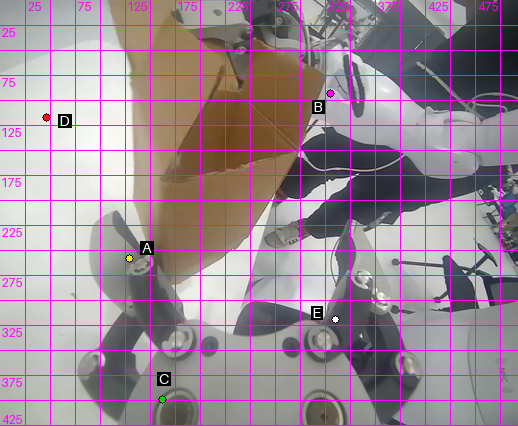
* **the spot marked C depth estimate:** 2 in
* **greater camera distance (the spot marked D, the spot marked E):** The spot marked D
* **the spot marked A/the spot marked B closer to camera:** The spot marked A
